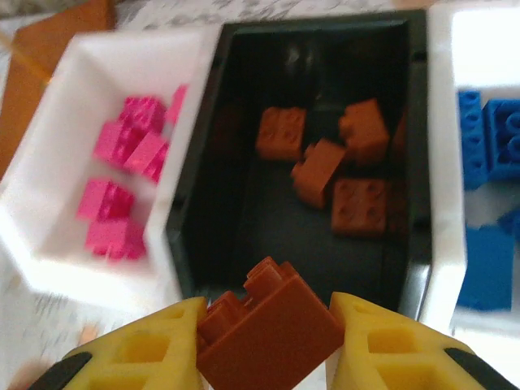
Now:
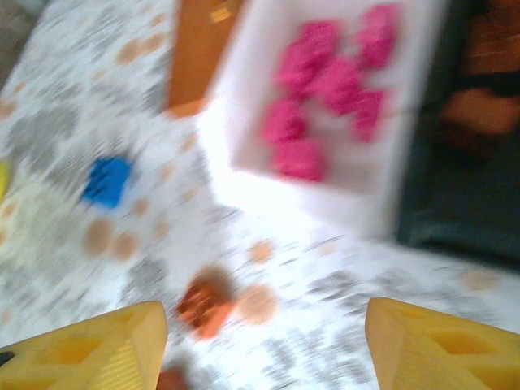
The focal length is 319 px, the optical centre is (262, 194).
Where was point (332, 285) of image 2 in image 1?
hidden
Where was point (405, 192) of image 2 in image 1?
[182, 276]
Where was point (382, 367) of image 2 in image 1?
on the gripper
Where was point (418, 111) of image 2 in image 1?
[177, 203]
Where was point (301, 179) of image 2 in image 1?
[117, 258]
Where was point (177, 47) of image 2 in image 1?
[5, 116]
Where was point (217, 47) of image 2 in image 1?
hidden
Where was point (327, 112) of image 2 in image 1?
[153, 183]
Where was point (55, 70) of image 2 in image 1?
out of view
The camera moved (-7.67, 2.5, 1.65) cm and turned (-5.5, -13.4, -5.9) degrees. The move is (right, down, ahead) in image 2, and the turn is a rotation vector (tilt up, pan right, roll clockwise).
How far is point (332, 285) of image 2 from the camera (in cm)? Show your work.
In image 1: hidden, so can't triangulate
Depth ≈ 21.4 cm
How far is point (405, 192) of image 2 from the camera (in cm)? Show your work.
In image 1: (182, 276)
Lens distortion: small
Without the rotation = (182, 276) rotated by (5.5, 13.4, 5.9) degrees = (253, 237)
Shift in x = 253 − 405 = -152 px
Pixels from centre = 253 − 262 = -9 px
Depth = (focal length × move right − pixels from centre × move ahead) / shift = (319 × (-7.67) − (-9) × 1.65) / (-152) = (-2446.73 − (-14.85)) / (-152) = -2431.88 / (-152) = 16.0 cm
